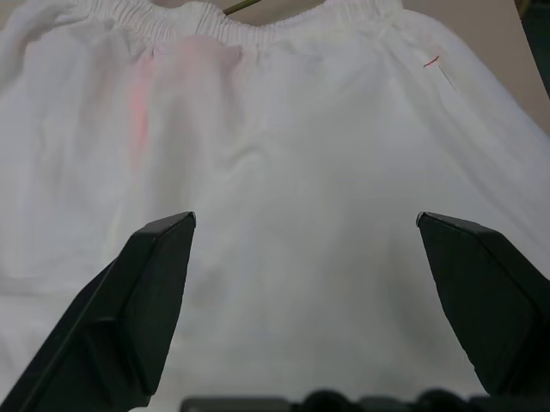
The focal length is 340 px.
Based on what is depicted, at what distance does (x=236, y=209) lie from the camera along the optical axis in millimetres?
190

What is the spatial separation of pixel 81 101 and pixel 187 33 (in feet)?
0.293

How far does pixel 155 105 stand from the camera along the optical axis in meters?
0.224

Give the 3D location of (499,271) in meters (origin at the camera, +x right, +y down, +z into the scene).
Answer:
(0.046, 0.014, 0.069)

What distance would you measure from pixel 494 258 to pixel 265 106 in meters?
0.167

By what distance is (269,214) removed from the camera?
185mm

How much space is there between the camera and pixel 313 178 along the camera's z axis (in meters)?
0.188

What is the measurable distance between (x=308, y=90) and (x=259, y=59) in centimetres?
4.3

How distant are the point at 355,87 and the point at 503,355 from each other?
0.173 metres

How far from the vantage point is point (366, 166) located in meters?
0.186

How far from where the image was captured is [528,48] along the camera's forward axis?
0.199m

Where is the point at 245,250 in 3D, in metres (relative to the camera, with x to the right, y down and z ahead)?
(-0.015, 0.023, 0.180)

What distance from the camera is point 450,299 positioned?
0.087 m

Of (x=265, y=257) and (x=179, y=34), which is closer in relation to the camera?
(x=265, y=257)

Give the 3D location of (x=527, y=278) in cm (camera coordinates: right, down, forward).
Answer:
(4.9, 1.4, 6.5)

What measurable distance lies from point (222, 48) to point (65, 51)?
0.395 ft

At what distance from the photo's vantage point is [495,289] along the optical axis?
0.230 feet

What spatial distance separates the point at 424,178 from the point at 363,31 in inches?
4.40

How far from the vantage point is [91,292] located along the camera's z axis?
0.063 m
